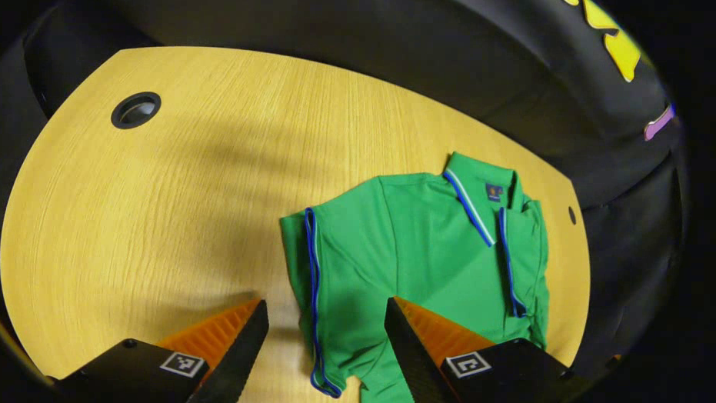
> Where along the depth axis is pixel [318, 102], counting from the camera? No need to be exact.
0.25 m
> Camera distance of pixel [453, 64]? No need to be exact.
0.28 m
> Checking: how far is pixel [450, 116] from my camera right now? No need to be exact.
0.35 m
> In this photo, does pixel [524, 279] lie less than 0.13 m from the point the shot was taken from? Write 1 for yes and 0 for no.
0
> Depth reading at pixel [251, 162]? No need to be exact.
0.19 m
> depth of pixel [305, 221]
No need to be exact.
0.18 m
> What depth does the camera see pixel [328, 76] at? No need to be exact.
0.28 m
